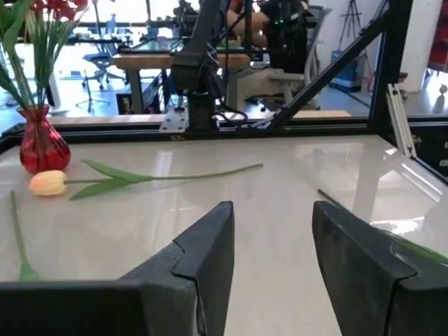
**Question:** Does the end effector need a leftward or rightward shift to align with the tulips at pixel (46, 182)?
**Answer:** Left, as far as I can tell.

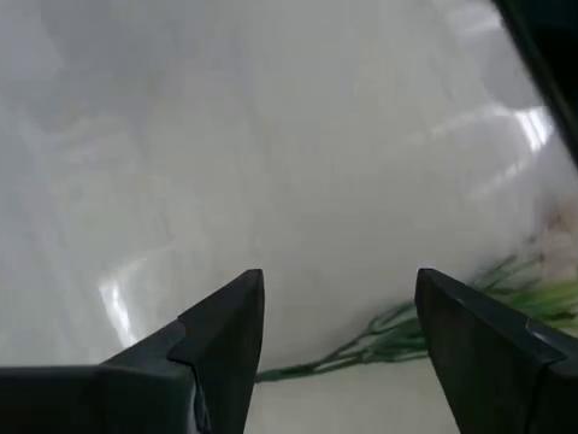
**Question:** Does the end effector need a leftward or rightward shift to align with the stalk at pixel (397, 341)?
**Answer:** Right, as far as I can tell.

